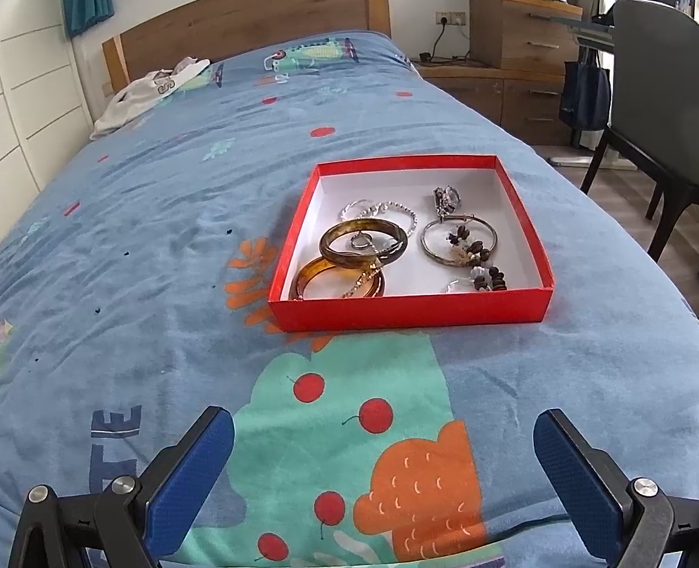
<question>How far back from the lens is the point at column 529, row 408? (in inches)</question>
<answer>7.2 inches</answer>
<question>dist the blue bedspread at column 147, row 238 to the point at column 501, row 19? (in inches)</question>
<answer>67.7 inches</answer>
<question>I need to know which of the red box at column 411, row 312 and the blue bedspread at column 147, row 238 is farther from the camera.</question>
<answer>the blue bedspread</answer>
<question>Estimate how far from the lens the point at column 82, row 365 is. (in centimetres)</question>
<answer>27.4 centimetres</answer>
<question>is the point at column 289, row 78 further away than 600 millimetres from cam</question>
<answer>yes</answer>
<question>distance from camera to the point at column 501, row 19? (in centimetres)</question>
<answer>120.1 centimetres</answer>
